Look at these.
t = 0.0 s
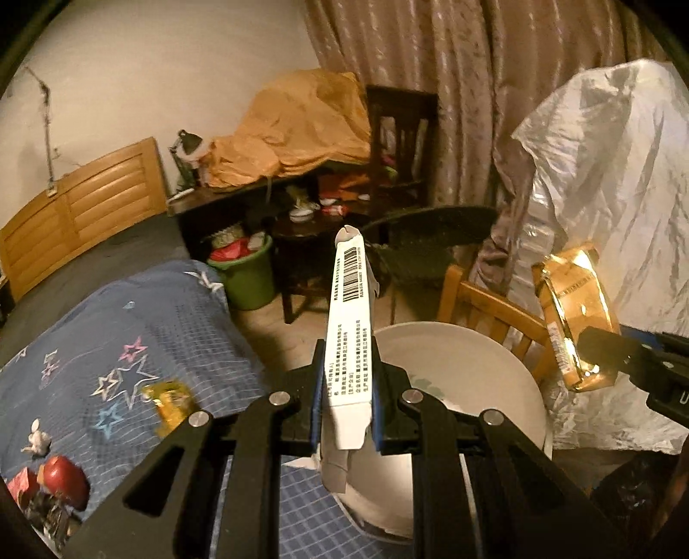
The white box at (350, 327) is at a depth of 0.110 metres.
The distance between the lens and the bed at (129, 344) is 0.383 metres.
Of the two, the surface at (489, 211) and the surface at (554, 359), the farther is the surface at (489, 211).
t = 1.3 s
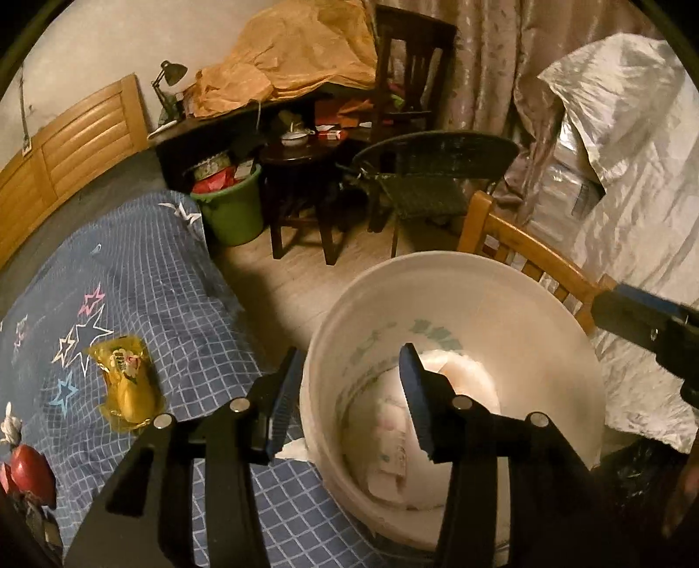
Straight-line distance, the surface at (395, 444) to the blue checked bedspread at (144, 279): 0.393 metres.
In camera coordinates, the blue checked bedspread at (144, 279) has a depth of 0.294 metres.
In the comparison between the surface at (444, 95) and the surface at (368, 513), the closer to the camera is the surface at (368, 513).
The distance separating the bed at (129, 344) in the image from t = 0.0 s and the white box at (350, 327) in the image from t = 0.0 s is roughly 0.518 metres.
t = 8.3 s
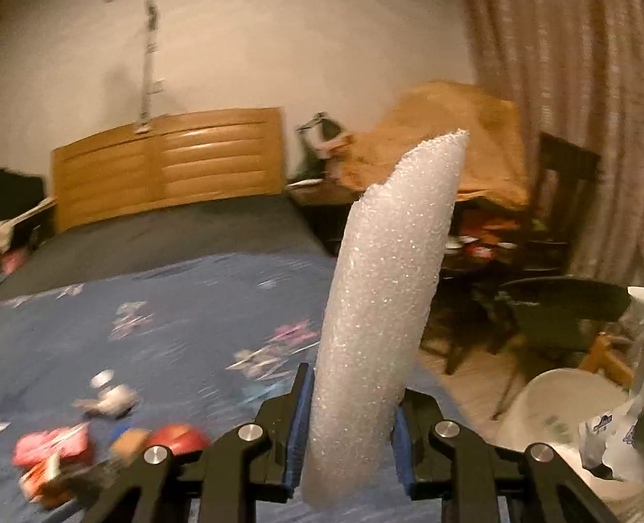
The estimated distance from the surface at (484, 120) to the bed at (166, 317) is 1.623 metres.
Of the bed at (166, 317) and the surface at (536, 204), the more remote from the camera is the surface at (536, 204).
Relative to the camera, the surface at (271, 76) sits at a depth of 1.719 metres.
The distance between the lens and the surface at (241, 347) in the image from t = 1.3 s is 0.246 metres.
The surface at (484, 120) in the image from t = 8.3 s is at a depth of 1.370 metres.
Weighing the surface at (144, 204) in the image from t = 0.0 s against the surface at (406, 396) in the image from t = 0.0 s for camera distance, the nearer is the surface at (406, 396) in the image from t = 0.0 s.
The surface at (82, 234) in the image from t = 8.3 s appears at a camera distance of 1.380 metres.
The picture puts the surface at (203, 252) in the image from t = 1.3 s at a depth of 0.421 metres.
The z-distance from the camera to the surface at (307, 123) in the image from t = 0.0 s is 1.234 metres.
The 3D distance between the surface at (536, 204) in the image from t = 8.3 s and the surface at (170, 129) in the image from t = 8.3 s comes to 1.920 metres.
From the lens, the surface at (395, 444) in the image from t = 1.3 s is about 0.278 metres away.
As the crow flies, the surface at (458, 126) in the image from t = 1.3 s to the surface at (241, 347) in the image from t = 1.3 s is 1.127 metres.
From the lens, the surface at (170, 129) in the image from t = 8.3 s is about 1.635 metres away.
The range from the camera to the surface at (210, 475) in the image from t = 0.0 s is 0.049 metres.
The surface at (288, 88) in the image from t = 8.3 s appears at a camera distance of 1.774 metres.
